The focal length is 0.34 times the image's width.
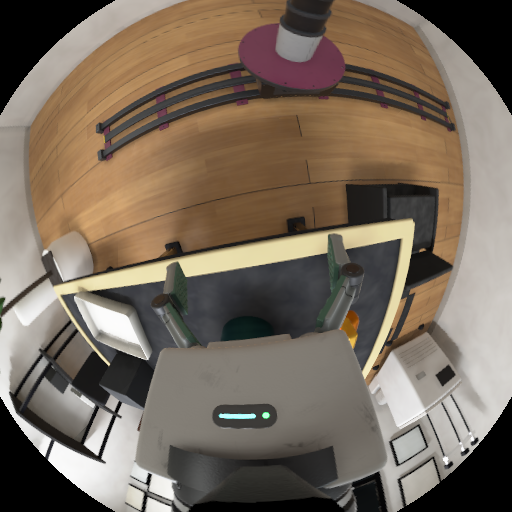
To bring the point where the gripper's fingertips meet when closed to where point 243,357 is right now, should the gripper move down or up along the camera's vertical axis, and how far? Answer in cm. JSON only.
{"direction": "down", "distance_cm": 3.3}

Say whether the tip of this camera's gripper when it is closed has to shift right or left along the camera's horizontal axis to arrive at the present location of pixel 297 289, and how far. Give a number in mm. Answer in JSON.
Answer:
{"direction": "right", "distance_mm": 62}

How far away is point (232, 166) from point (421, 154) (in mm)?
1335

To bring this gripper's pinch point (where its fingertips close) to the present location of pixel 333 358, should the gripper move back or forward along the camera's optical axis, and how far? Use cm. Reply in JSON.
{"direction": "back", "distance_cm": 11.2}

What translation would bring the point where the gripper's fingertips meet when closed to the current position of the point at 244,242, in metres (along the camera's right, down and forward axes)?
(-0.013, -0.021, 0.082)

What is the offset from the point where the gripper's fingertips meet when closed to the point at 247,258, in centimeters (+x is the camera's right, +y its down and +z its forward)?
(-0.8, 0.1, 5.7)

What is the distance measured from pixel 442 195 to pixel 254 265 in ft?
5.664

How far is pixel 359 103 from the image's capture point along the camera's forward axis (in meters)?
0.626

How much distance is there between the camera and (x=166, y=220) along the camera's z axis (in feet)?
3.006

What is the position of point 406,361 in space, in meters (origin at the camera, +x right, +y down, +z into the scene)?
(1.539, 1.079, 1.091)

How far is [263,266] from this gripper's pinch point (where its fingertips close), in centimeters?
7.2

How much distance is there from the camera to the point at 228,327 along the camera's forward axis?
0.251 m

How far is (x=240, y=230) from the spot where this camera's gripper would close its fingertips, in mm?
804

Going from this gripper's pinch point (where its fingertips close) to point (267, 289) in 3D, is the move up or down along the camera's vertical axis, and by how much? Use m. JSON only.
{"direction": "down", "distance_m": 0.044}

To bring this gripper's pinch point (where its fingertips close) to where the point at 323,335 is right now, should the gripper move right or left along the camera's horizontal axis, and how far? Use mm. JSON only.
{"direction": "right", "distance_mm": 27}

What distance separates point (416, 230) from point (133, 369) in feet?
3.866

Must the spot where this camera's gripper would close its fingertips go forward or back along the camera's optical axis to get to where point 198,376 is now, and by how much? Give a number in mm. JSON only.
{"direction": "back", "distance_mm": 110}

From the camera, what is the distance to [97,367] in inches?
24.19

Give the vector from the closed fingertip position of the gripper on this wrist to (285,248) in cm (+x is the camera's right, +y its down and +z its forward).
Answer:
(3.8, -1.2, 5.2)

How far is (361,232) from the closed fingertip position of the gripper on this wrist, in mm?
151
